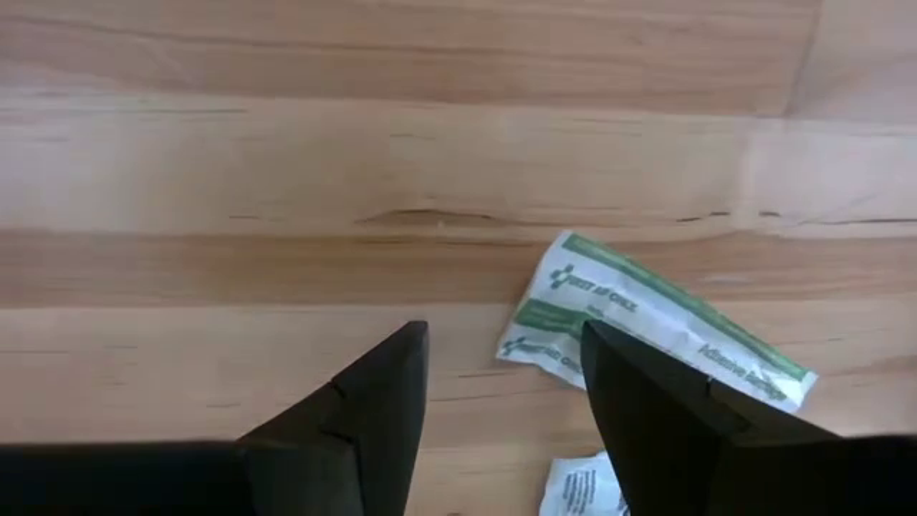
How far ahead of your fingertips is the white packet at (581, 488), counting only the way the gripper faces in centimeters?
0.6 centimeters.
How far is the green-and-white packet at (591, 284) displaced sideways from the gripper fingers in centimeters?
Right by 1.8 centimeters.
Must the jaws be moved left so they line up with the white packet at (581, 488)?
No.
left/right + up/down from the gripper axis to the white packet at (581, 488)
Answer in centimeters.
Right by 2.2 centimeters; down by 5.3 centimeters.
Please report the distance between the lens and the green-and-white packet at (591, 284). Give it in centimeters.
10.6 centimeters.
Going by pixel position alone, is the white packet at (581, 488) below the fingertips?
Yes.
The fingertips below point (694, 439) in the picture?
No.
